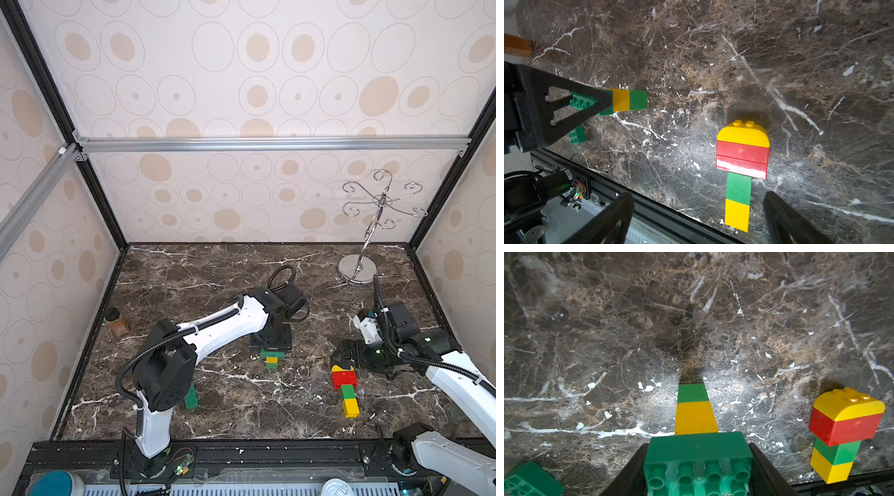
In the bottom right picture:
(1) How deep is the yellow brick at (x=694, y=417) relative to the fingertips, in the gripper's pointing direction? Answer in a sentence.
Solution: The approach-axis offset between the TCP and the yellow brick at (x=694, y=417) is 0.9 in.
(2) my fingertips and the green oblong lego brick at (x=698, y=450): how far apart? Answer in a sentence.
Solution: The gap from the gripper tips to the green oblong lego brick at (x=698, y=450) is around 0.6 in.
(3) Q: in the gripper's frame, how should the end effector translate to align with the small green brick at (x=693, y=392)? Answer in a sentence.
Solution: The in-plane displacement between the gripper axis and the small green brick at (x=693, y=392) amounts to 0.2 in to the left and 0.2 in up.
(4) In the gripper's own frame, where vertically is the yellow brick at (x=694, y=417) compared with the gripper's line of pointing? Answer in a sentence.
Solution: In the wrist camera image, the vertical offset of the yellow brick at (x=694, y=417) from the gripper's pointing line is 0.3 in up.
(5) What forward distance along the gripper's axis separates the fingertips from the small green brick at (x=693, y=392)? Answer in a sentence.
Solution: The axial distance from the jaws to the small green brick at (x=693, y=392) is 2.4 in.
